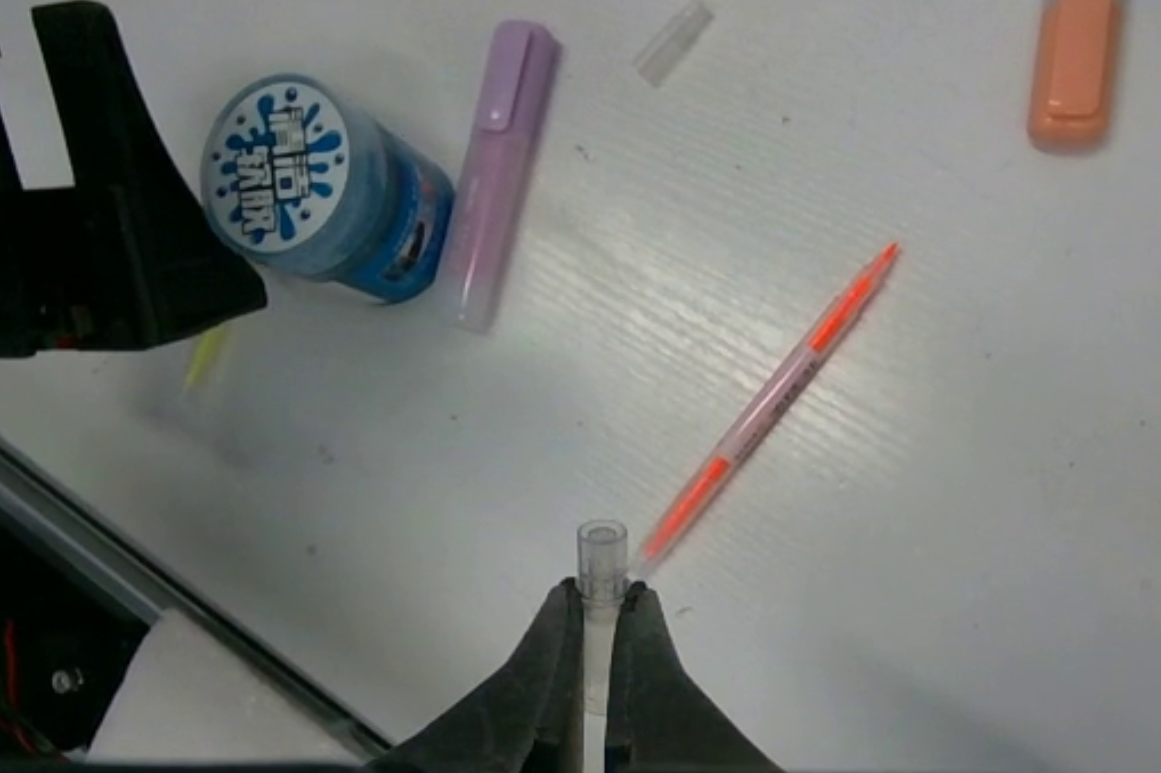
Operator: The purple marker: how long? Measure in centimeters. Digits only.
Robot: 11.5
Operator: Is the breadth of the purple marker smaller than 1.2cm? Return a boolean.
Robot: false
